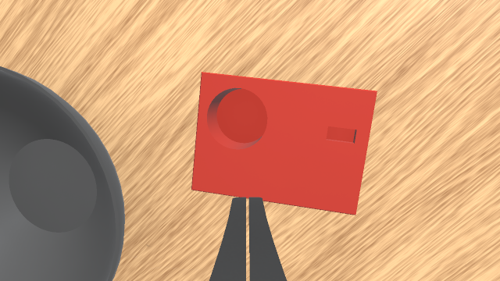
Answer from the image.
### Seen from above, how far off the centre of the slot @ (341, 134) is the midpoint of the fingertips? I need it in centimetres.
around 4.7 centimetres

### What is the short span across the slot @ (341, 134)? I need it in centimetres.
around 0.7 centimetres

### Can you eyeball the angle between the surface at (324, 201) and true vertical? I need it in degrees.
around 90 degrees

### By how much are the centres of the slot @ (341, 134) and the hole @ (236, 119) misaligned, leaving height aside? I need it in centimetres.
around 5.5 centimetres

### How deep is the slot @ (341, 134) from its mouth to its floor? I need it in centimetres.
around 0.4 centimetres

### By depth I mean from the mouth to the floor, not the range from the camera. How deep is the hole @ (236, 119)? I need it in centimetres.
around 2.2 centimetres

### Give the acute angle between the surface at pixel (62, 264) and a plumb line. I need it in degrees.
around 50 degrees

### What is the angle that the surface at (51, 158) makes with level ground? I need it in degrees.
around 0 degrees

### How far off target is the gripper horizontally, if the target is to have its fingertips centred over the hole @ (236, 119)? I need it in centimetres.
around 3.1 centimetres

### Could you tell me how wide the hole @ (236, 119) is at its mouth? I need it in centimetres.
around 3.3 centimetres

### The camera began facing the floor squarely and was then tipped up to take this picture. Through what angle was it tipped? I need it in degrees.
around 11 degrees

